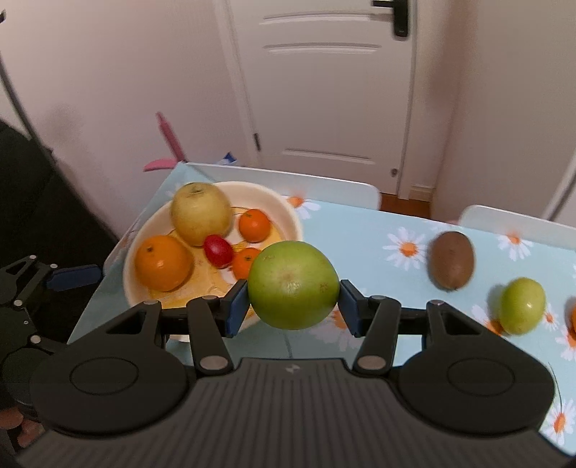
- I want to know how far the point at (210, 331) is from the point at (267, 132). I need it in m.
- Straight line: 1.364 m.
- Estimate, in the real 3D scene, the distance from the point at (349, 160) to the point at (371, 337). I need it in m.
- The distance is about 1.319 m.
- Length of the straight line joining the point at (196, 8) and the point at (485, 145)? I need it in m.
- Straight line: 1.146 m.
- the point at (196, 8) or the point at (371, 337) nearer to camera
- The point at (371, 337), by the look of it.
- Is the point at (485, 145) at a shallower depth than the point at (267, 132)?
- yes
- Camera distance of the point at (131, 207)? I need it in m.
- Roughly 0.792 m from the viewpoint.
